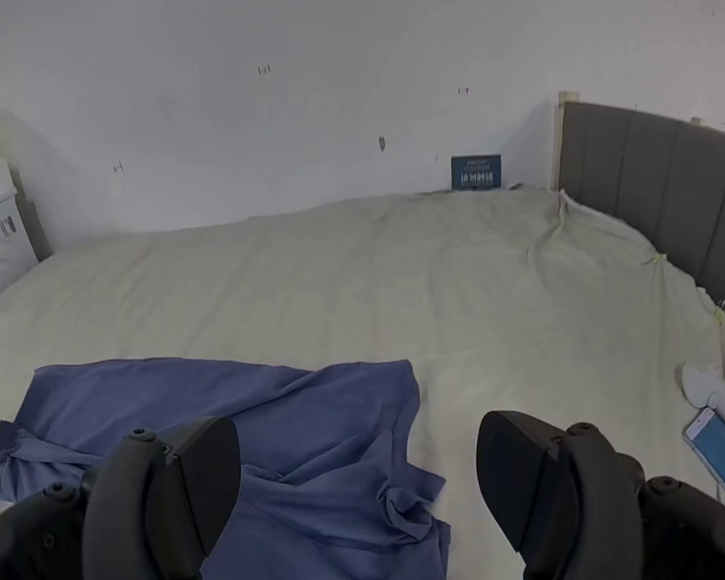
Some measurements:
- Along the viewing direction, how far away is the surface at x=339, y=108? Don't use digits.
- ninety-two centimetres
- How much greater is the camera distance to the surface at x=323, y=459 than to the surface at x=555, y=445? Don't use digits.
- twenty-three centimetres
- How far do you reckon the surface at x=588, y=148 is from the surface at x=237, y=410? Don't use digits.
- one hundred one centimetres
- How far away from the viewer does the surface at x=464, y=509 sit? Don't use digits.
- twenty-six centimetres
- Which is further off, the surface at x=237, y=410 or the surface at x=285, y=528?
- the surface at x=237, y=410
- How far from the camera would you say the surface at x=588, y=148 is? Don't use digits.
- seventy-three centimetres
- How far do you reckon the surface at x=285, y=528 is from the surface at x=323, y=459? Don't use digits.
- eight centimetres
